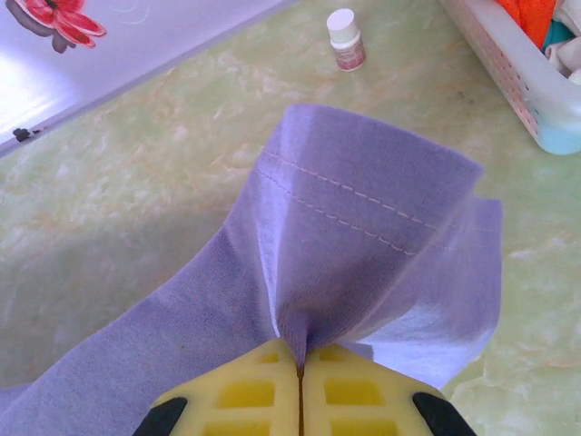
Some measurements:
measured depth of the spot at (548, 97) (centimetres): 17
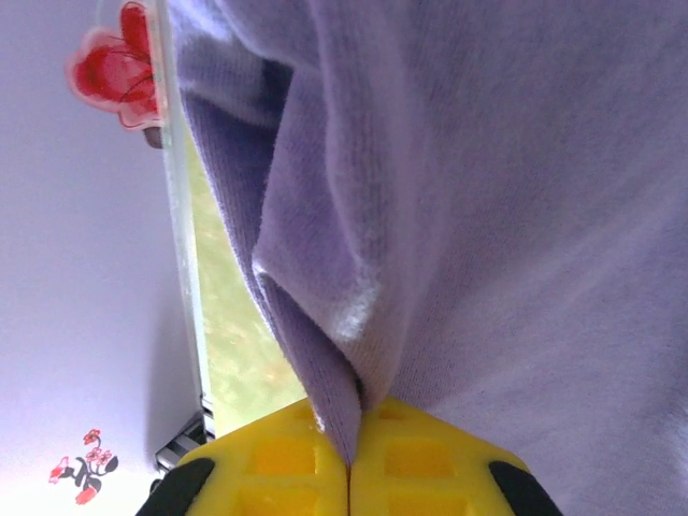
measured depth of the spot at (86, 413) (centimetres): 30
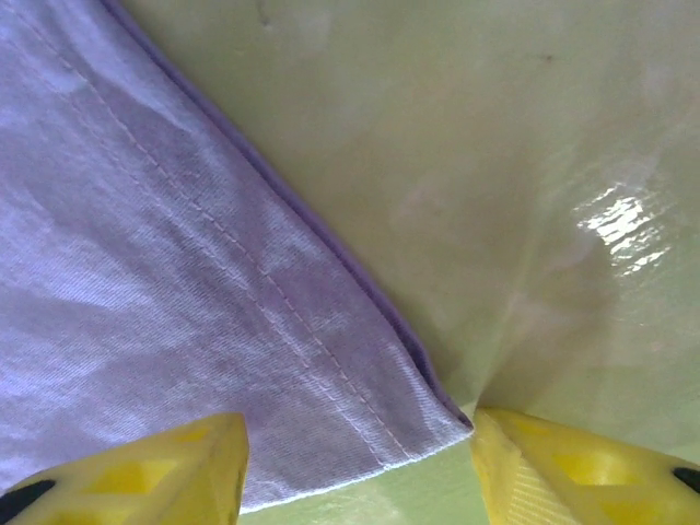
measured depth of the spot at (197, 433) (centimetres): 8
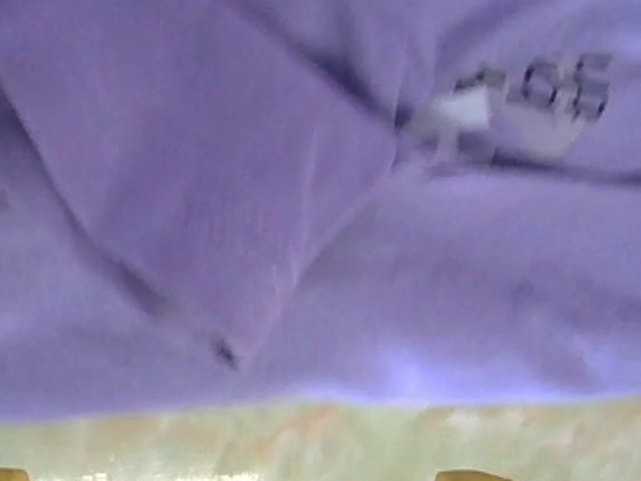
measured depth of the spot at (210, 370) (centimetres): 20
